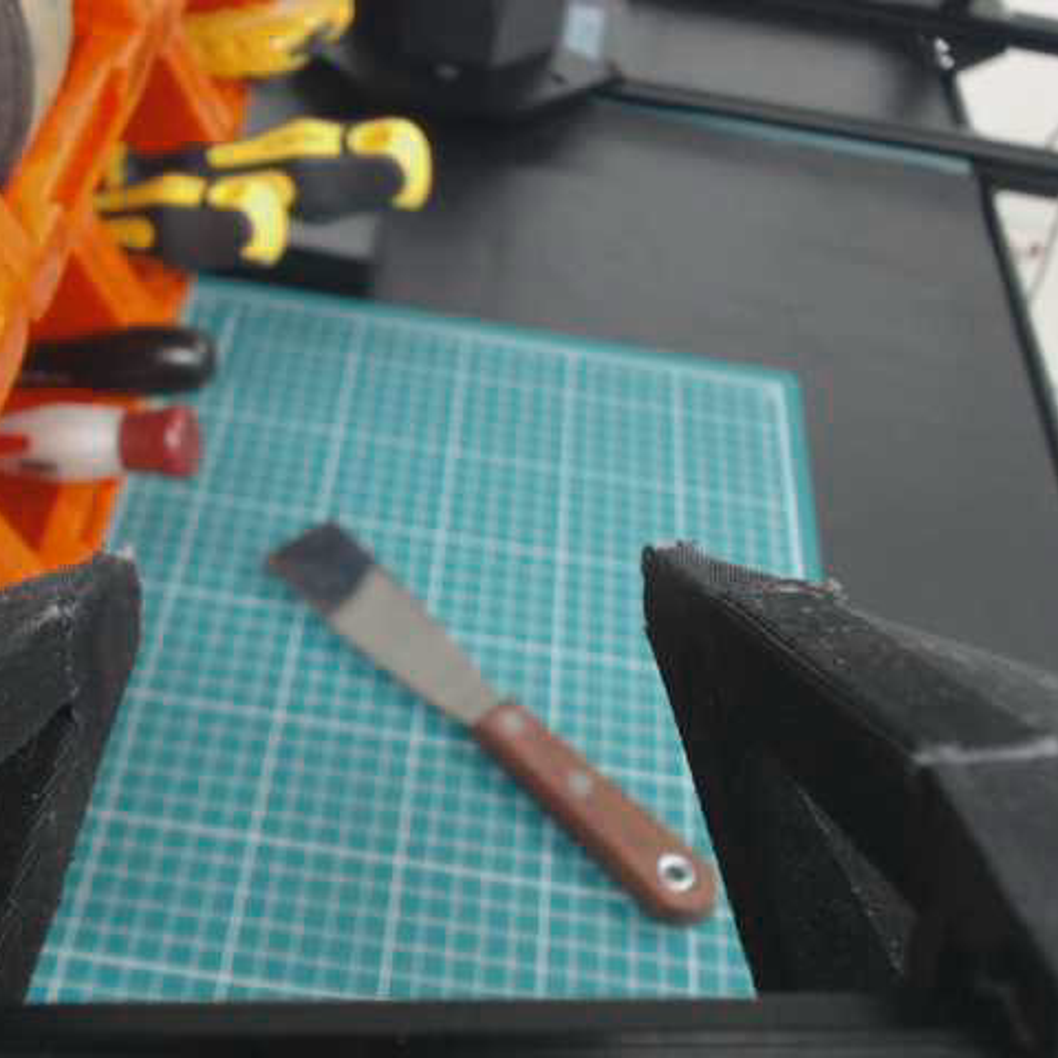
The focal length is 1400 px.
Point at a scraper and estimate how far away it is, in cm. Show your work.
Position in the image: (479, 708)
Edges: (296, 538), (706, 916)
Size in the image = sqrt((706 - 296)^2 + (916 - 538)^2) = 558 px
Real size ≈ 21.2 cm
Depth = focal length * real size / size in the image = 1400 * 21.2 / 558 = 53.2 cm
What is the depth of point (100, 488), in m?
0.369
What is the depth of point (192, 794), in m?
0.479
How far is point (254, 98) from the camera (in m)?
0.776
